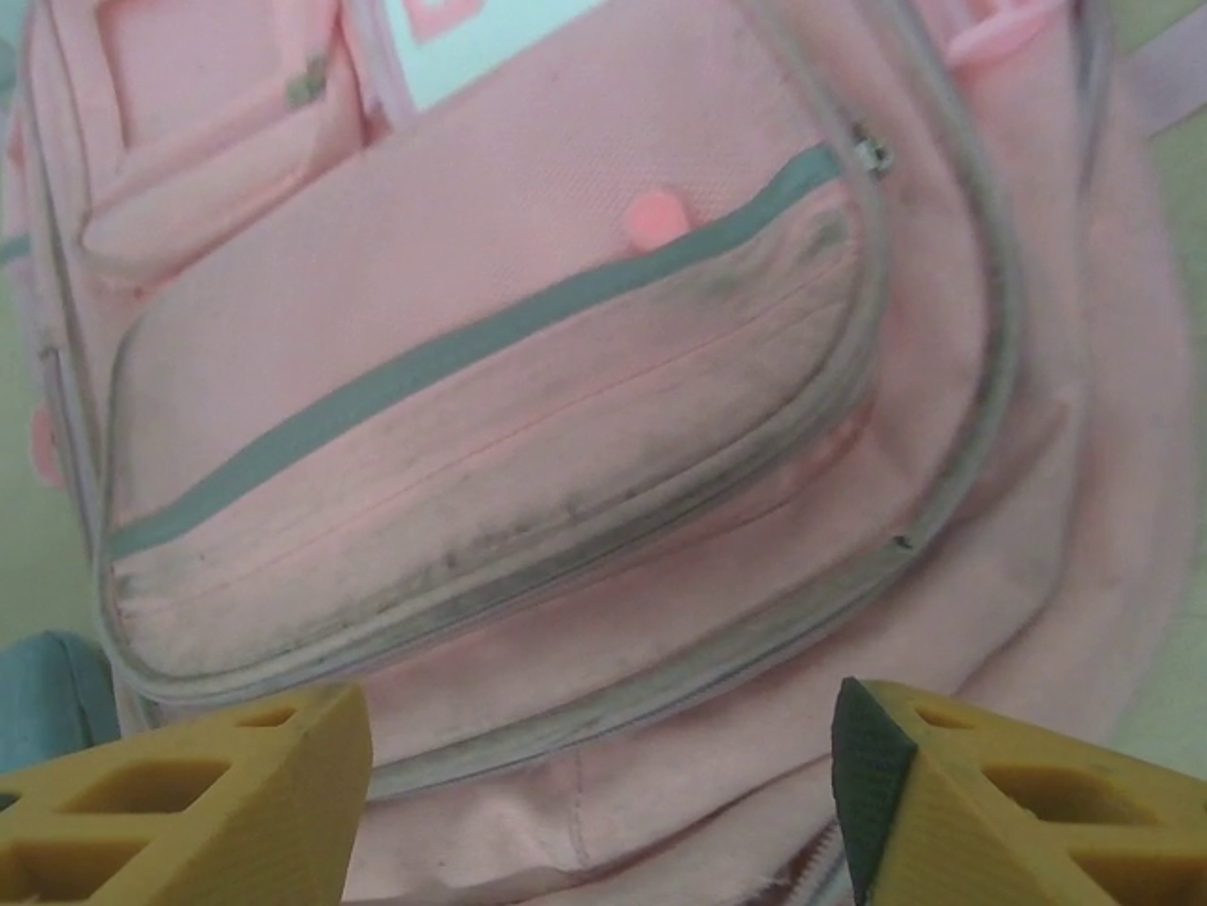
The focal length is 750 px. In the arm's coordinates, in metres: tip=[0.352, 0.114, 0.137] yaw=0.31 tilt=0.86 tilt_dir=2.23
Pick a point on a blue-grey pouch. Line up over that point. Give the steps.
Blue-grey pouch: pixel (48, 689)
Going straight down, the gripper lands at: (734, 707)
Offset right in the image ≈ -0.266 m
Offset up in the image ≈ 0.003 m
Image right, in the arm's axes = (cos(yaw), sin(yaw)) = (cos(0.31), sin(0.31)) = (0.952, 0.305)
Image up, in the arm's axes = (-sin(yaw), cos(yaw)) = (-0.305, 0.952)
Move = offset right * image right + offset up * image up = -0.266 * (0.952, 0.305) + 0.003 * (-0.305, 0.952) = (-0.254, -0.078) m
New position = tip + move = (0.352, 0.114) + (-0.254, -0.078) = (0.098, 0.036) m
Distance to move = sqrt((-0.254)^2 + (-0.078)^2) = 0.266 m
Lined up before moving (within 0.02 m)? 0.266 >= 0.02, so no
